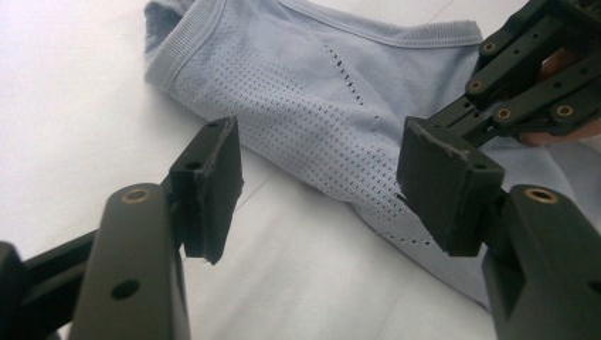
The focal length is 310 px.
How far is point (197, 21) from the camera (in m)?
0.164
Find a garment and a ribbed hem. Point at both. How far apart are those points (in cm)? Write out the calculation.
Garment: at (319, 74), depth ≈ 17.6 cm
Ribbed hem: at (189, 36), depth ≈ 16.2 cm
Offset across the image ≈ 7.2 cm
Depth offset = 17.6 - 16.2 = 1.4 cm
Total distance = sqrt(offset across the image^2 + depth offset^2) = sqrt(7.2^2 + 1.4^2) = 7.3 cm
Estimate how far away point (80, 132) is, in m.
0.167
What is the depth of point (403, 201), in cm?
15.5
